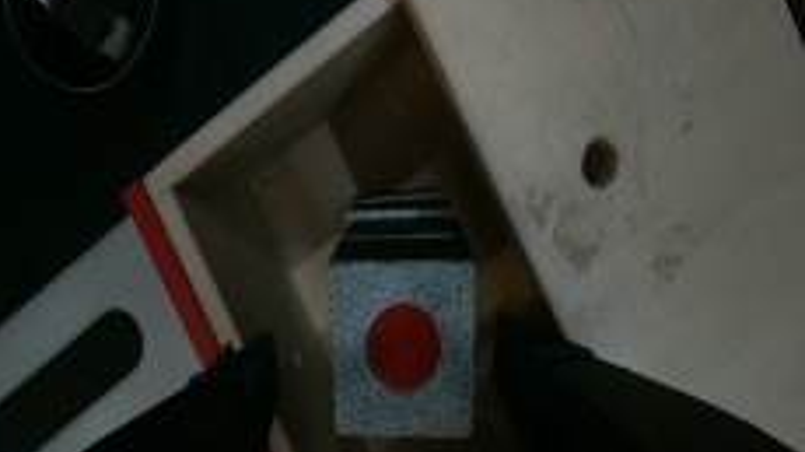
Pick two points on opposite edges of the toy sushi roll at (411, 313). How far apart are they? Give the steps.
Actual size ≈ 3.4 cm
Opposite edges: (334, 313), (474, 313)
Apparent size = 474 − 334 = 140 px
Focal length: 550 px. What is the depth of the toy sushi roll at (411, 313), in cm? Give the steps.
Distance = focal length × actual size / apparent size = 550 × 3.4 / 140 = 13.4 cm
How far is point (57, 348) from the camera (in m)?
0.280
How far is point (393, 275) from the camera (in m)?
0.132
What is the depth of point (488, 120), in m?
0.140
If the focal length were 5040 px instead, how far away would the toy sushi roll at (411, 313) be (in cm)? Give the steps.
Distance = focal length × actual size / apparent size = 5040 × 3.4 / 140 = 122.4 cm
